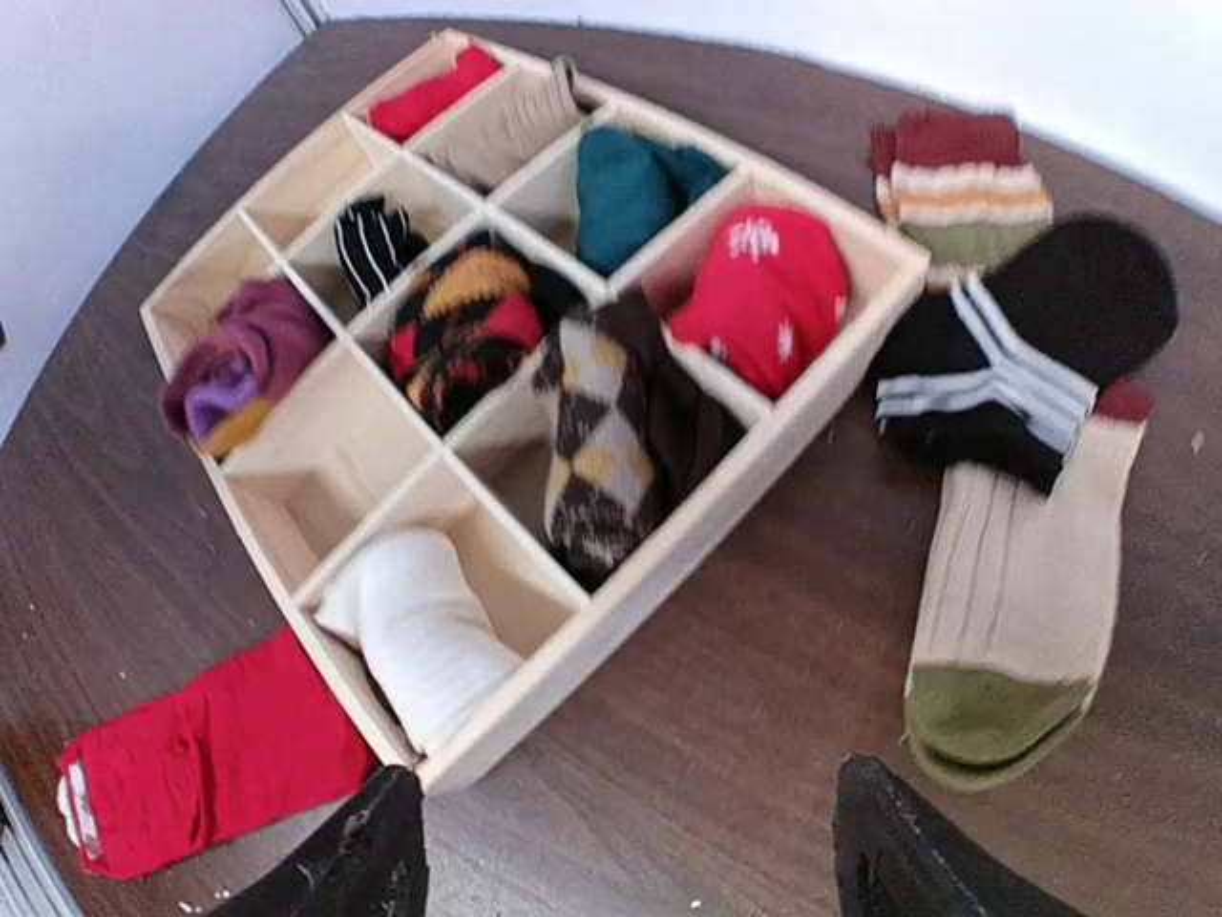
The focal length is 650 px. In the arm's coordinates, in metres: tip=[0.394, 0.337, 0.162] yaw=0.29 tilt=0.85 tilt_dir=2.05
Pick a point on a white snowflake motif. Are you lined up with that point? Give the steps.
White snowflake motif: pixel (753, 237)
Spot straight below the gripper: (710, 756)
Offset right in the picture: about 0.034 m
Offset up in the picture: about 0.189 m
Picture right, in the arm's axes = (cos(yaw), sin(yaw)) = (cos(0.29), sin(0.29)) = (0.958, 0.286)
Picture up, in the arm's axes = (-sin(yaw), cos(yaw)) = (-0.286, 0.958)
Move = offset right * picture right + offset up * picture up = 0.034 * (0.958, 0.286) + 0.189 * (-0.286, 0.958) = (-0.021, 0.191) m
Target = tip + move = (0.394, 0.337) + (-0.021, 0.191) = (0.373, 0.528) m
Distance to move = sqrt((-0.021)^2 + 0.191^2) = 0.192 m
Lined up (within 0.02 m)? 0.192 >= 0.02, so no
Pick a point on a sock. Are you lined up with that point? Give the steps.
Sock: pixel (1016, 621)
Spot straight below the gripper: (710, 756)
Offset right in the picture: about 0.115 m
Offset up in the picture: about 0.037 m
Picture right, in the arm's axes = (cos(yaw), sin(yaw)) = (cos(0.29), sin(0.29)) = (0.958, 0.286)
Picture up, in the arm's axes = (-sin(yaw), cos(yaw)) = (-0.286, 0.958)
Move = offset right * picture right + offset up * picture up = 0.115 * (0.958, 0.286) + 0.037 * (-0.286, 0.958) = (0.100, 0.068) m
Target = tip + move = (0.394, 0.337) + (0.100, 0.068) = (0.494, 0.405) m
Distance to move = sqrt(0.100^2 + 0.068^2) = 0.121 m
Lined up (within 0.02 m)? 0.121 >= 0.02, so no
